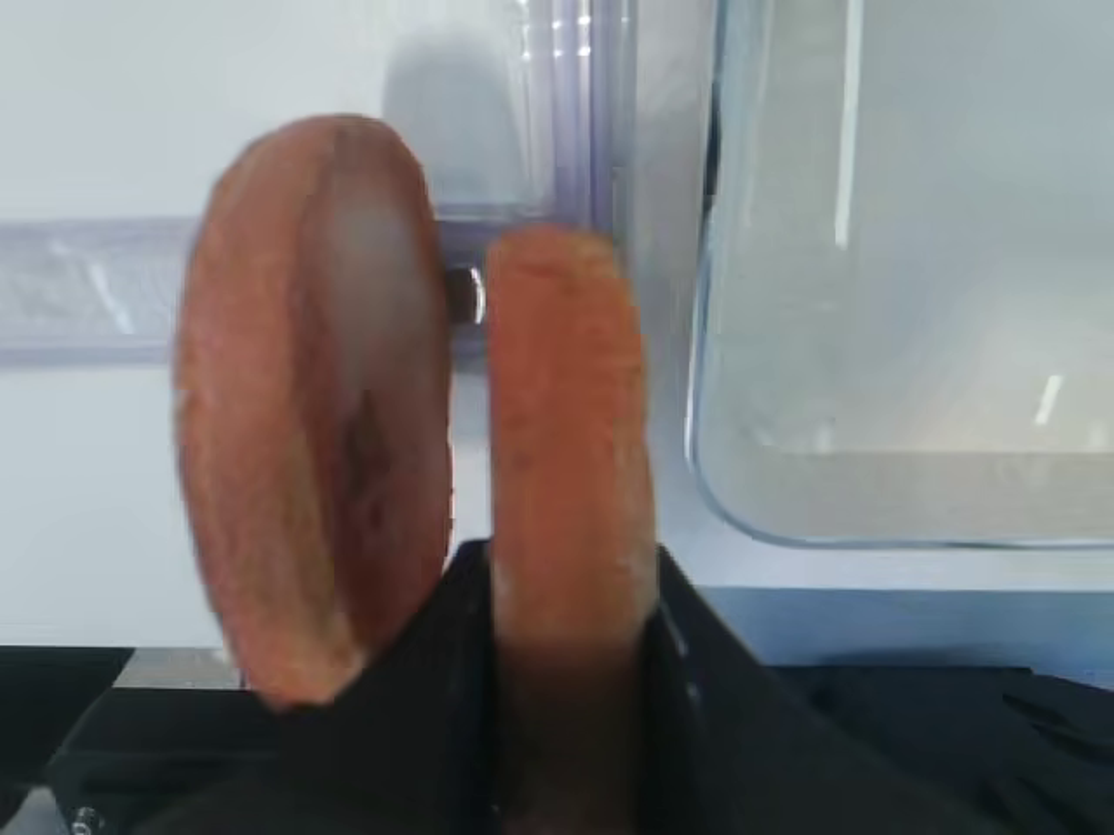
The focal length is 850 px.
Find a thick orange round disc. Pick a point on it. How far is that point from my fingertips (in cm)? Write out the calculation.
Where the fingertips would meet: pixel (565, 576), depth ≈ 12.1 cm
Thick orange round disc: pixel (564, 402), depth ≈ 9.3 cm
Forward = object depth − fingertip depth = 9.3 − 12.1 = -2.8 cm
Right of the fingertips ≈ 0.0 cm
Down from the fingertips ≈ -2.5 cm
Distance = √(forward² + right² + down²) = √((-2.8)² + 0.0² + (-2.5)²) = 3.8 cm
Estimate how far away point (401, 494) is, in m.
0.138
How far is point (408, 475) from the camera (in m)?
0.142
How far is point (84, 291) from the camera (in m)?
0.197
